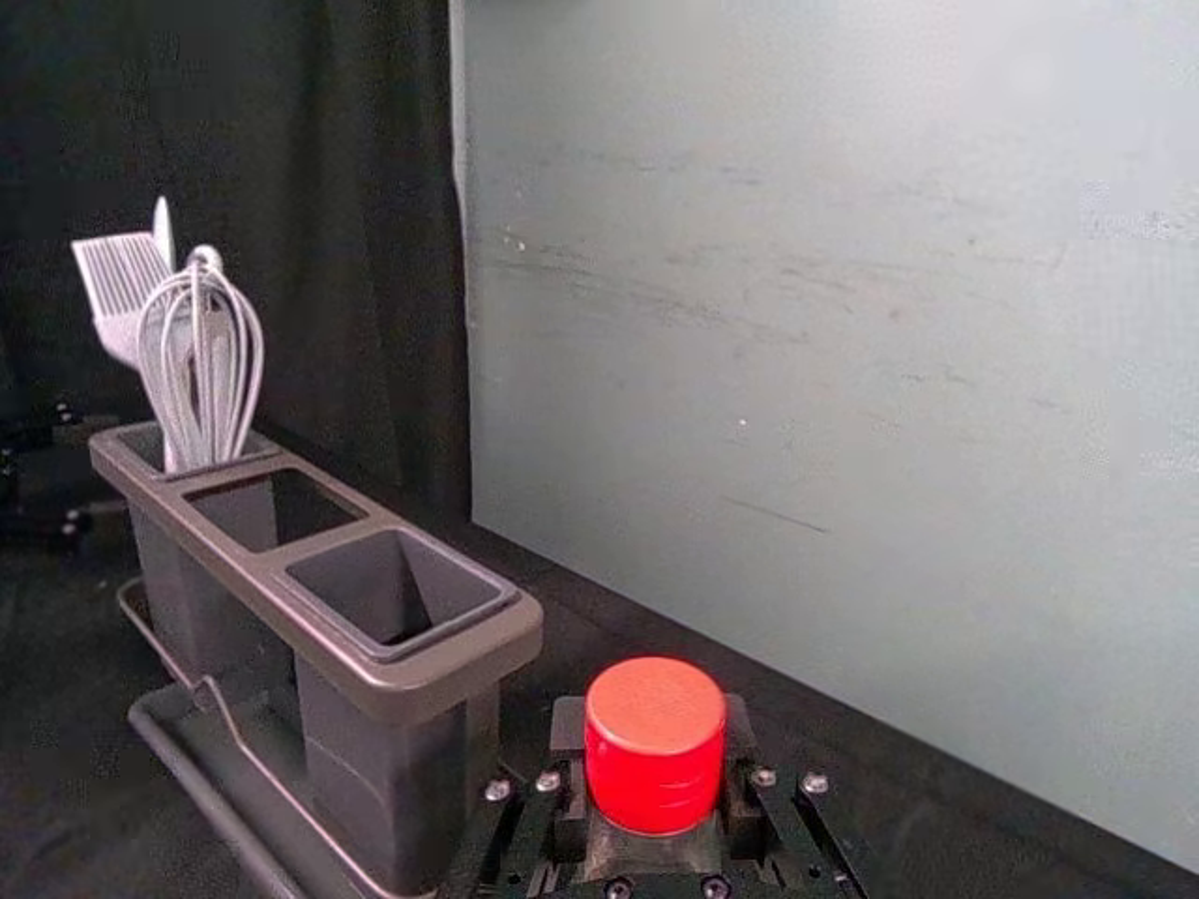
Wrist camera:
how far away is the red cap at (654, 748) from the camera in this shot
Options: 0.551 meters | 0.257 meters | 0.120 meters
0.120 meters

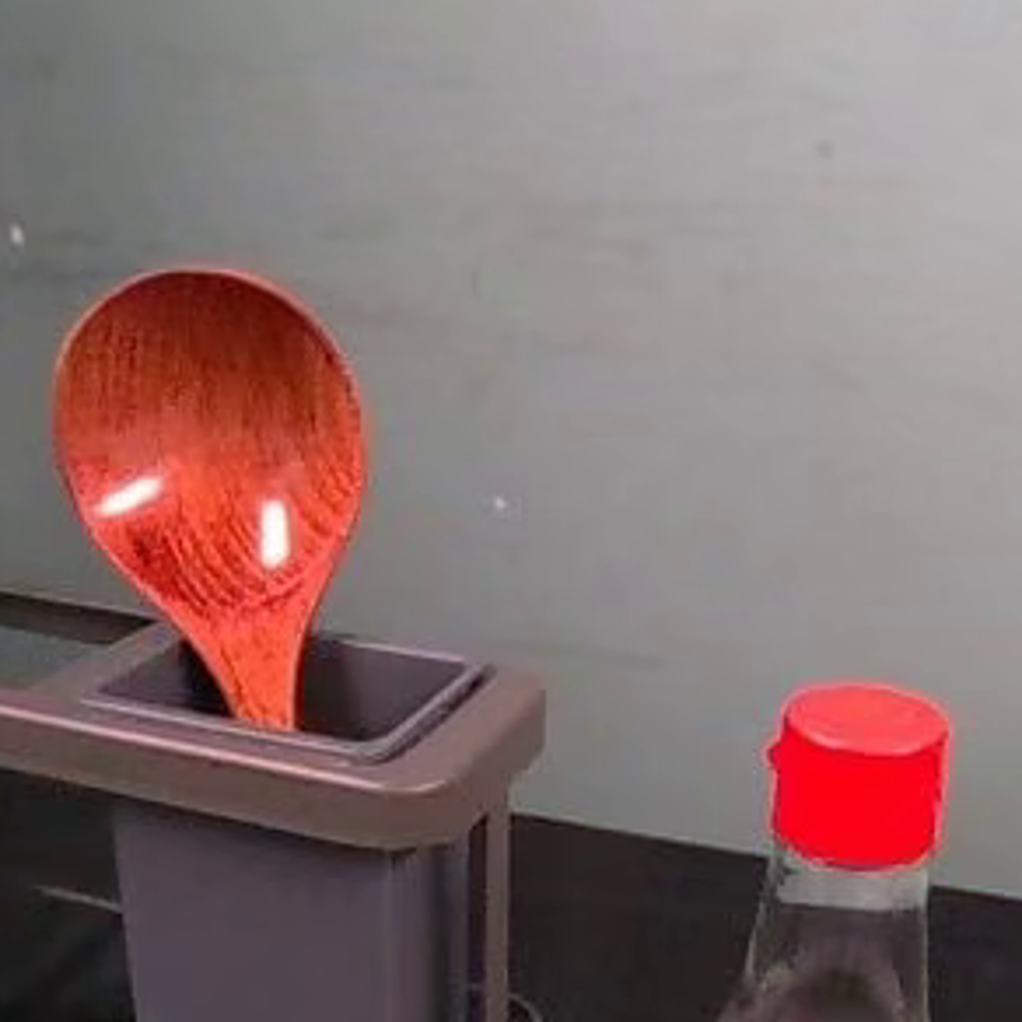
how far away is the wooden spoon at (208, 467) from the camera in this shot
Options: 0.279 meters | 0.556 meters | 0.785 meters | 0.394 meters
0.279 meters

